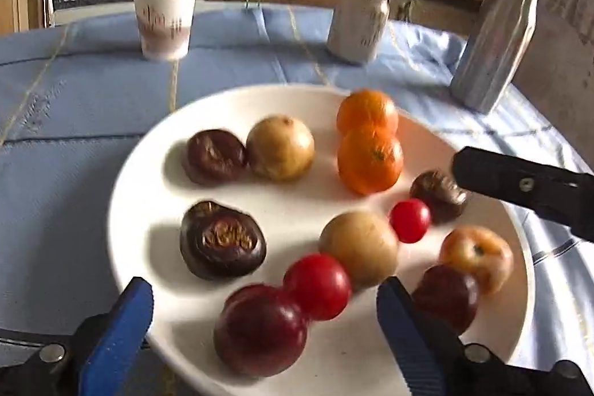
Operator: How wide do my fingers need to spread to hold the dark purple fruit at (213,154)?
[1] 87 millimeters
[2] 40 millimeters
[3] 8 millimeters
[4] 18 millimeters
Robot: [2]
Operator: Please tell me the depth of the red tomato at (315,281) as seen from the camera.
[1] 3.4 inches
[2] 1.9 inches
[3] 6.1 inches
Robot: [3]
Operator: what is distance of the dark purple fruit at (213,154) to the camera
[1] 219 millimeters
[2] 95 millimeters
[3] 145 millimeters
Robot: [1]
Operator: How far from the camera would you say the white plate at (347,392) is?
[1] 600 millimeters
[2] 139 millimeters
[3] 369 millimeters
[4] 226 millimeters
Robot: [2]
